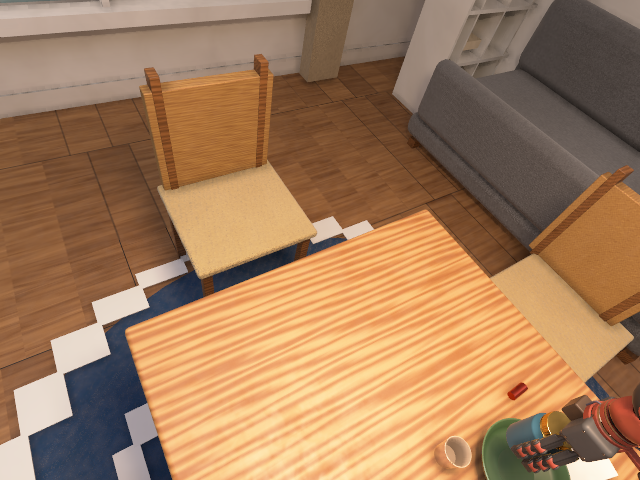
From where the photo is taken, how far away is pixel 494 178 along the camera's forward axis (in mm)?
2143

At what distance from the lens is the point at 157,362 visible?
817mm

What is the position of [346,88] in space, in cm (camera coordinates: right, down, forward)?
(21.1, -120.4, 299.3)

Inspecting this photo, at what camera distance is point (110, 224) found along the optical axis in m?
1.870

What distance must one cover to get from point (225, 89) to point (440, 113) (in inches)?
59.68

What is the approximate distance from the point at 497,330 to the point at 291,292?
0.563 m

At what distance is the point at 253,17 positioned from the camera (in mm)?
2367

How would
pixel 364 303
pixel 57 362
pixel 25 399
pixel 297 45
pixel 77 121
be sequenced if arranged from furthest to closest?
1. pixel 297 45
2. pixel 77 121
3. pixel 57 362
4. pixel 25 399
5. pixel 364 303

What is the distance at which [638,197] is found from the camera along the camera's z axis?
4.105ft

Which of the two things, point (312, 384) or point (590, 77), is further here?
point (590, 77)

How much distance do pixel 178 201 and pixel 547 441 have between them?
1324mm

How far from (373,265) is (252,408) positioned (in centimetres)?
49.4

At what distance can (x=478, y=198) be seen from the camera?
2.325m

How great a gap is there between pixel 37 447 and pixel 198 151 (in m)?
1.163

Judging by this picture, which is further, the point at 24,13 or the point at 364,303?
the point at 24,13

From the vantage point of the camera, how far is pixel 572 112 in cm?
240.0

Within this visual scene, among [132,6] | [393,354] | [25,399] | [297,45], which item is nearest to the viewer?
[393,354]

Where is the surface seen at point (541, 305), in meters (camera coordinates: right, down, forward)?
(0.849, 0.251, 1.444)

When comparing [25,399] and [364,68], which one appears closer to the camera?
[25,399]

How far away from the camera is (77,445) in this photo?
51.49 inches

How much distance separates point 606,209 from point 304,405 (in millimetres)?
1242

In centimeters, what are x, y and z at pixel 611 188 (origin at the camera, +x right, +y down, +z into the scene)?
(99.4, -17.6, 128.4)

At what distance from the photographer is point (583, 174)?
5.777ft
